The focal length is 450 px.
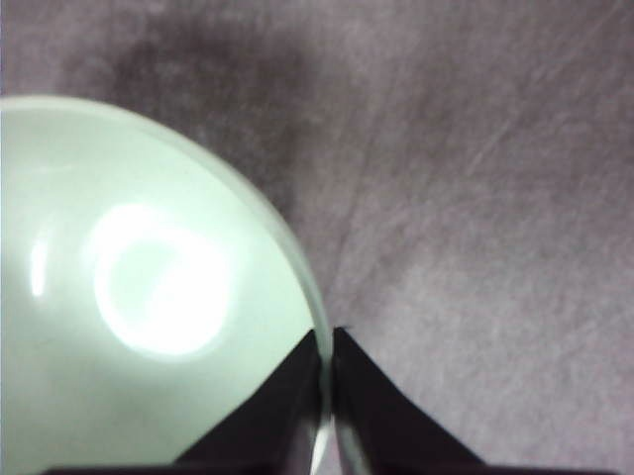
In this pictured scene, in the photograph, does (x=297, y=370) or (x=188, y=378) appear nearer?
(x=297, y=370)

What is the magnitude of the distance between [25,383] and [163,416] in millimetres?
45

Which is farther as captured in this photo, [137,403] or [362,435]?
[137,403]

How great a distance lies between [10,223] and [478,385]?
164 millimetres

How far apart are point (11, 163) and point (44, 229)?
0.025 meters

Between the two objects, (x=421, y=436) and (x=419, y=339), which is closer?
(x=421, y=436)

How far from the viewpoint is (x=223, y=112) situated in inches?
5.92

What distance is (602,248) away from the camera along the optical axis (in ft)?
0.476

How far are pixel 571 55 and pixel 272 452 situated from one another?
135 millimetres

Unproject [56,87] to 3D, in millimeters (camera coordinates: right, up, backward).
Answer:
(-93, 52, -156)

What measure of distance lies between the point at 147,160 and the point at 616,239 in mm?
148

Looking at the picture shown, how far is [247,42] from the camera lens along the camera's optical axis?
144 millimetres

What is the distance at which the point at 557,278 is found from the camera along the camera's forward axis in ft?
0.490

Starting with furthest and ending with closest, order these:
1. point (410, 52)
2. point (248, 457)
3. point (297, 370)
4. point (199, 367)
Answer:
point (199, 367) → point (410, 52) → point (297, 370) → point (248, 457)

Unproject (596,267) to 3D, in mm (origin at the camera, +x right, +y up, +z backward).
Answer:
(88, -10, -147)

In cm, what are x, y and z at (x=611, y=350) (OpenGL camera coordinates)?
(9.7, -3.9, -15.3)

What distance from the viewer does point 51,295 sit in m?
0.152

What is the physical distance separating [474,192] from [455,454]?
95mm

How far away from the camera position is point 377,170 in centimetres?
14.9

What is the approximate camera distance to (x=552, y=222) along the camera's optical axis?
14.5 centimetres

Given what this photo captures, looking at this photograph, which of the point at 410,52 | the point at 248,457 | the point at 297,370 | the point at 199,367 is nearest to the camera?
the point at 248,457

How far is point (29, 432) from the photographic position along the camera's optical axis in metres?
0.142

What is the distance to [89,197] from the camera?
0.142m
